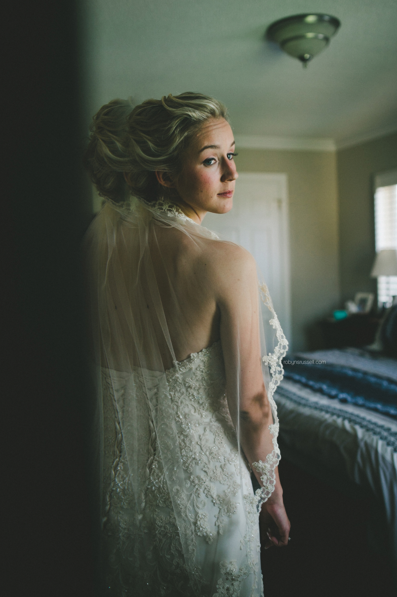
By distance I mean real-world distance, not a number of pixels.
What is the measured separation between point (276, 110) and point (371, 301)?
228 centimetres

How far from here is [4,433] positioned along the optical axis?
1.04 ft

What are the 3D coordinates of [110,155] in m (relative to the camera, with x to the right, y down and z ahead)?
(-0.19, -0.31, 0.87)

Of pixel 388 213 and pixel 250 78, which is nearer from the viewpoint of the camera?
pixel 250 78

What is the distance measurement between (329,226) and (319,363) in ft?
9.09

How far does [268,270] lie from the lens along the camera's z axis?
468 centimetres

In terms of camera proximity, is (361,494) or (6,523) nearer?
(6,523)

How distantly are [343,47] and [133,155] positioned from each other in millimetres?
2377

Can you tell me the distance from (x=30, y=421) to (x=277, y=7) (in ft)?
8.09

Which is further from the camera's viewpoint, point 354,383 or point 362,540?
point 354,383

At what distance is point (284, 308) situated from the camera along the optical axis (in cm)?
479

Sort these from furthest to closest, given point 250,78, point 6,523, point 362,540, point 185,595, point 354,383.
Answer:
point 250,78 > point 354,383 > point 362,540 > point 185,595 > point 6,523

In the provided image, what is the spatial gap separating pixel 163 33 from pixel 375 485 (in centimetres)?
240

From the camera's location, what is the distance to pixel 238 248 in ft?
2.75

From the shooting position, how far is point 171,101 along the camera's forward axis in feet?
2.76

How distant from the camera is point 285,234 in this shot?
4.73m

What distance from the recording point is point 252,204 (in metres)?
4.56

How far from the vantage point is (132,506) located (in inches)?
34.0

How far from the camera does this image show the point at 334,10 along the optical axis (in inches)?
86.1

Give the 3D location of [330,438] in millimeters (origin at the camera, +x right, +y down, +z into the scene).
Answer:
(586, 619, 1808)

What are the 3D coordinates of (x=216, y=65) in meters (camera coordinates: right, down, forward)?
(0.11, -1.52, 2.68)

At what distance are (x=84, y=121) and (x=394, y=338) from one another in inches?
129

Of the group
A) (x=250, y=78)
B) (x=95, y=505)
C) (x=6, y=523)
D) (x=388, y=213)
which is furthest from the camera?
(x=388, y=213)
